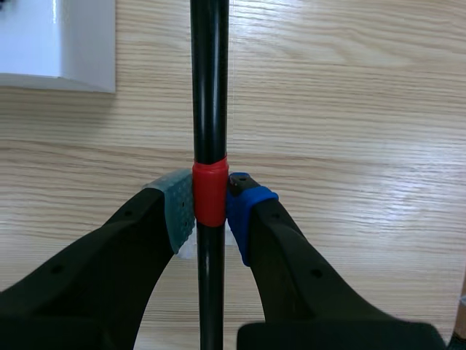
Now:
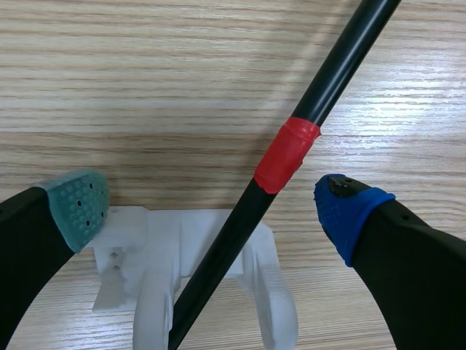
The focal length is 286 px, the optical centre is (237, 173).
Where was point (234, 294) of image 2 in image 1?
[233, 267]
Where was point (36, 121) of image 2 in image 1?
[131, 140]
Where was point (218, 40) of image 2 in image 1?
hidden
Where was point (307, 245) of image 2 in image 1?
hidden
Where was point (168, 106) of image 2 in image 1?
hidden
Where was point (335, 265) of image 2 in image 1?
hidden
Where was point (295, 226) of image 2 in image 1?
hidden
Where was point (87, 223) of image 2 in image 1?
on the gripper
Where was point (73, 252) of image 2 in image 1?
on the gripper
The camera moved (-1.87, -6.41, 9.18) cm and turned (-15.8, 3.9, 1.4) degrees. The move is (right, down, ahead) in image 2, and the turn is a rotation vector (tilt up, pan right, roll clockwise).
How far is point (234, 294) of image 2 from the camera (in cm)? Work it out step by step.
Match in image 1: (233, 267)
Lens distortion: small
With the camera's turn undone = (233, 267) rotated by (15.8, -3.9, -1.4) degrees = (215, 185)
Parallax in y = 185 − 294 = -109 px
Pixels from centre = 185 − 173 = 12 px
Depth = (focal length × move down − pixels from centre × move ahead) / parallax = (286 × (-6.41) − 12 × 9.18) / (-109) = (-1833.26 − 110.16) / (-109) = -1943.42 / (-109) = 17.8 cm
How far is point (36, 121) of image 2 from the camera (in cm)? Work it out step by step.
Match in image 1: (131, 140)
Lens distortion: small
With the camera's turn undone = (131, 140) rotated by (15.8, -3.9, -1.4) degrees = (97, 56)
Parallax in y = 56 − 121 = -65 px
Pixels from centre = 56 − 173 = -117 px
Depth = (focal length × move down − pixels from centre × move ahead) / parallax = (286 × (-6.41) − (-117) × 9.18) / (-65) = (-1833.26 − (-1074.06)) / (-65) = -759.2 / (-65) = 11.7 cm
